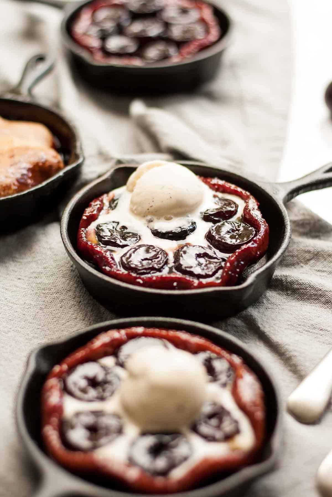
Operator: Estimate the distance from the camera to the baked tart in skillet at (153, 410). Report lengths in inches.
Robot: 14.9
Operator: Kindly provide the distance between the dark roasted cherry at (160, 452) and the cast iron skillet rim at (171, 291). Report lengths in inches.
Robot: 3.8
Operator: What's the z-distance of the scoop of vanilla ice cream at (163, 388) from the camera? Report lengths in inches.
Robot: 15.1
Operator: What's the distance to the caramelized fruit crust at (122, 470) from the camera position? Report lengths in inches.
Robot: 14.2
